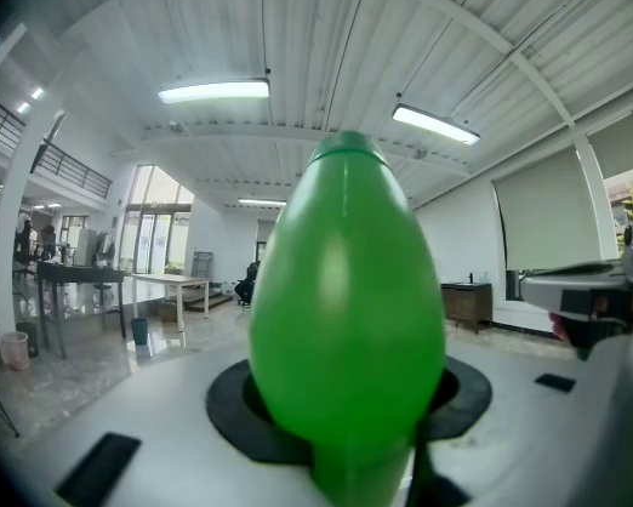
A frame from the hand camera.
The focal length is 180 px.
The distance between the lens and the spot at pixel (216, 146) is 2.59 metres.
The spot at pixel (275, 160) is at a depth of 3.03 metres.
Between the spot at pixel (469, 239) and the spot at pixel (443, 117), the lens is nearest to the spot at pixel (443, 117).
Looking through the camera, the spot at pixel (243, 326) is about 3.02 metres away.
